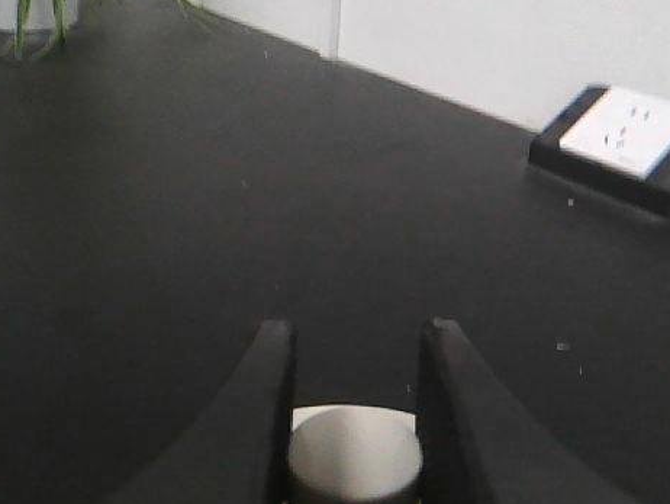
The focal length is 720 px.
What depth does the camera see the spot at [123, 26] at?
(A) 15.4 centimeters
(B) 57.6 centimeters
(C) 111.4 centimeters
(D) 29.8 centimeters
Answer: C
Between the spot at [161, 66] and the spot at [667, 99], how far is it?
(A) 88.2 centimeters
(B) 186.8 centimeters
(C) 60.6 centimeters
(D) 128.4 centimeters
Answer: C
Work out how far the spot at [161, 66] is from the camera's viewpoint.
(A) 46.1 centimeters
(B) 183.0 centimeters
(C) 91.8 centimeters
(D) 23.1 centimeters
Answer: C
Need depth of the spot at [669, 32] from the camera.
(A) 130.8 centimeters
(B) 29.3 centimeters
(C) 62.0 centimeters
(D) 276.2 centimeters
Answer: C
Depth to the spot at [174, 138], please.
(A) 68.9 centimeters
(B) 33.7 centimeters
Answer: A
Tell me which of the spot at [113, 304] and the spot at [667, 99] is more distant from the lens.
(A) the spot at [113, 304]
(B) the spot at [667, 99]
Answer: B
